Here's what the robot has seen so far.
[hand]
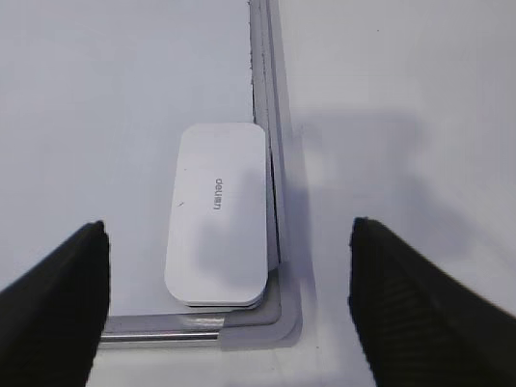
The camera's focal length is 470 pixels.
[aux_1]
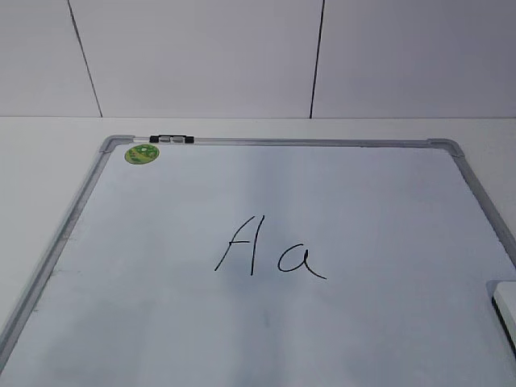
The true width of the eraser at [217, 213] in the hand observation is six centimetres.
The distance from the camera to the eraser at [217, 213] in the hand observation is thirty centimetres.
